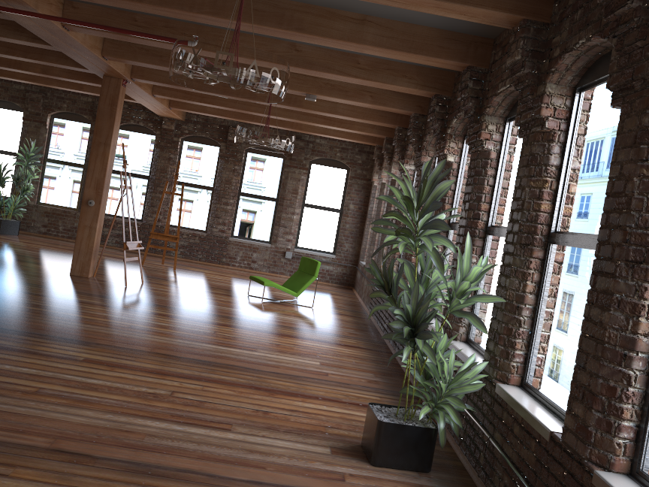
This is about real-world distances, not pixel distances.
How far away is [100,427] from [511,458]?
2.57 meters

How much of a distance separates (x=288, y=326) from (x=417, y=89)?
365 centimetres

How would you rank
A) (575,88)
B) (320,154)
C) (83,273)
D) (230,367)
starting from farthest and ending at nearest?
(320,154)
(83,273)
(230,367)
(575,88)

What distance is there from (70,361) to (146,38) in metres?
3.57

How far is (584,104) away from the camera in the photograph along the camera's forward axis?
422cm

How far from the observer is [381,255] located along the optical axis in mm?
11776

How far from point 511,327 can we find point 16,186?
12468mm

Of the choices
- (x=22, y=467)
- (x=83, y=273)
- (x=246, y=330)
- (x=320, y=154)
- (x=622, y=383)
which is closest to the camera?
(x=622, y=383)

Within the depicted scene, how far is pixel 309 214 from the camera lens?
1529 cm

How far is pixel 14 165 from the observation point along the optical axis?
15.0 metres

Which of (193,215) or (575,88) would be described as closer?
(575,88)

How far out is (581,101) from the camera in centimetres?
428

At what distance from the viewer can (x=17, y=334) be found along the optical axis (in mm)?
6227

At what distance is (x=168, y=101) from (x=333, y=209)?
4.47m

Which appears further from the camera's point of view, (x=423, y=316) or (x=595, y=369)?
(x=423, y=316)

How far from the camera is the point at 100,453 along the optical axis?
154 inches

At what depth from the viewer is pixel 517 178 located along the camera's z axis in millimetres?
4713

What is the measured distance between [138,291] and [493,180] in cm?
596

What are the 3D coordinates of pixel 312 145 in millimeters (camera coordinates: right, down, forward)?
(-264, -2221, 15014)

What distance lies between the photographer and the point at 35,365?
212 inches

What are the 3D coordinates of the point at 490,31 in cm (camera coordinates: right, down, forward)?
(143, -183, 570)

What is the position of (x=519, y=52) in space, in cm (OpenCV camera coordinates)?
(131, -129, 444)

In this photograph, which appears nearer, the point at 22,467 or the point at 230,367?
the point at 22,467
